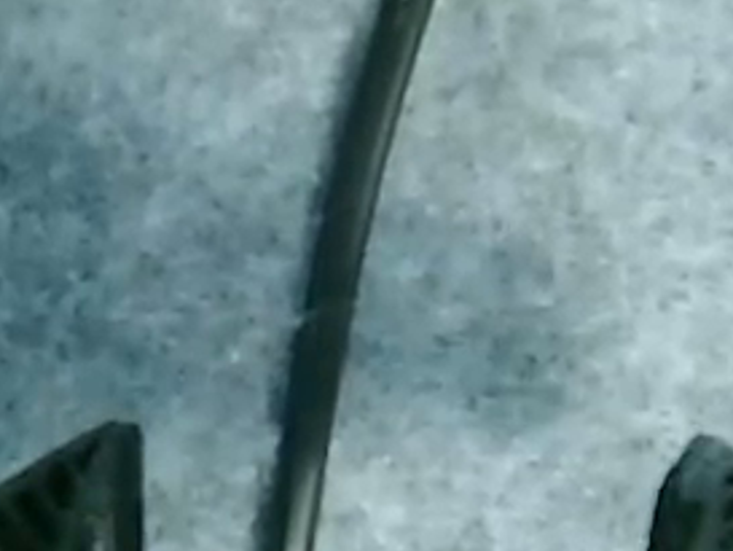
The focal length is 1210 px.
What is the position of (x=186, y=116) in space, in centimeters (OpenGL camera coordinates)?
(-1.9, 1.7, -12.8)

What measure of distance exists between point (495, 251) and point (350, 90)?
24 mm

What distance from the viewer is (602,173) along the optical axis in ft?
0.451

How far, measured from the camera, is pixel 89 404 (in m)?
0.128

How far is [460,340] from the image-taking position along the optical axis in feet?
0.445

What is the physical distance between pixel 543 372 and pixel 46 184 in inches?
2.30

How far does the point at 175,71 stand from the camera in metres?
0.127

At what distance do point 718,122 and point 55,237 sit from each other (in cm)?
7.4

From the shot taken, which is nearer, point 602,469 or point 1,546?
point 1,546

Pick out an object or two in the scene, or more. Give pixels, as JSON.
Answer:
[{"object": "cord", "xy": [358, 235]}]

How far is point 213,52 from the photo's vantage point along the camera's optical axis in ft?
0.419

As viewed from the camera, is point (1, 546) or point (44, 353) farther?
point (44, 353)

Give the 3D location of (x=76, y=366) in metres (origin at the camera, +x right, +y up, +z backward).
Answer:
(-0.031, -0.010, -0.128)

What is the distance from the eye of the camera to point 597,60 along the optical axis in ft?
0.447

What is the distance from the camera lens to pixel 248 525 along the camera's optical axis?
132 mm

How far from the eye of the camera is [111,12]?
12.5cm
